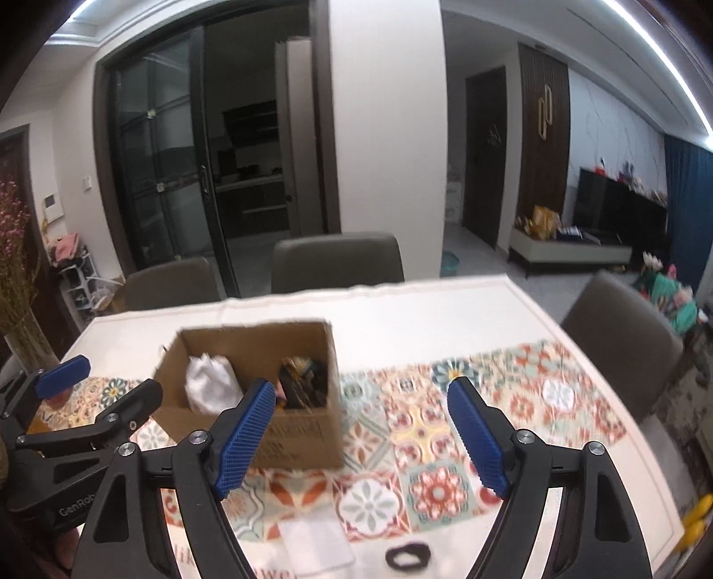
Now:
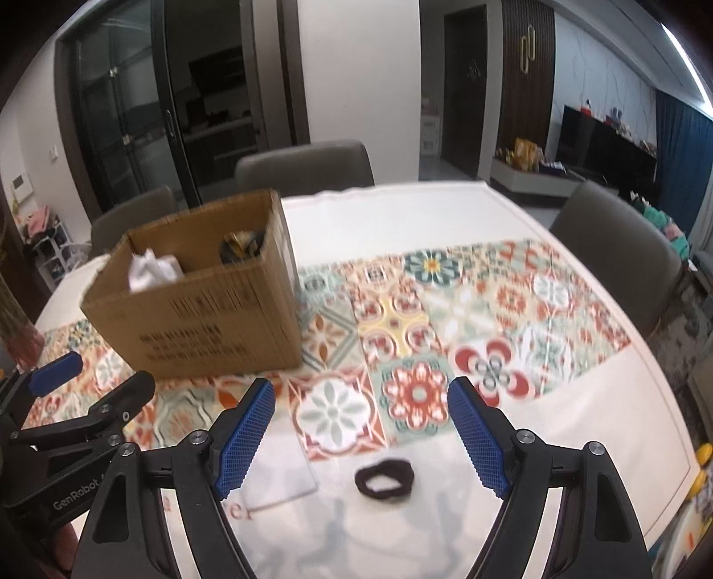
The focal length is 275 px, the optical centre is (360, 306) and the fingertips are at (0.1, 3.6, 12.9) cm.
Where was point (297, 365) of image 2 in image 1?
[339, 466]
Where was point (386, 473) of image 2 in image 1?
[409, 552]
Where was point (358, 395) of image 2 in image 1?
[390, 493]
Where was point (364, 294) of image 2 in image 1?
[396, 404]
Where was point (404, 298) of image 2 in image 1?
[431, 409]
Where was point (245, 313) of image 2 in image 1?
[307, 438]
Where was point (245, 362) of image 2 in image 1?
[296, 462]
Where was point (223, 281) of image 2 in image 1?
[294, 421]
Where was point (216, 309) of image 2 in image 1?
[284, 434]
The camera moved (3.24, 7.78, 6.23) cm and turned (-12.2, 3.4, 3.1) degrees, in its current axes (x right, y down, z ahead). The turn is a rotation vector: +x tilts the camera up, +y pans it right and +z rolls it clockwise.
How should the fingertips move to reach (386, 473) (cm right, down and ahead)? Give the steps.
In image 1: (409, 552)
Lens distortion: too large to triangulate
Depth by eye: about 21.2 cm
Right of the camera: about 2.3 cm
Down from the camera: about 14.9 cm
From the fingertips = (right, down, depth) - fingertips = (2.3, 14.9, 21.2) - (0.1, 3.6, 12.9) = (2.2, 11.3, 8.3) cm
Between the fingers? no
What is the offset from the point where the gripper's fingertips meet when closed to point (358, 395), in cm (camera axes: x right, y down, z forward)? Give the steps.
In image 1: (390, 493)
Lens distortion: too large to triangulate
Depth by eye: about 27.3 cm
Right of the camera: about -0.2 cm
Down from the camera: about 9.2 cm
From the fingertips = (right, down, depth) - fingertips = (-0.2, 9.2, 27.3) - (0.1, 3.6, 12.9) = (-0.3, 5.6, 14.4) cm
Between the fingers? no
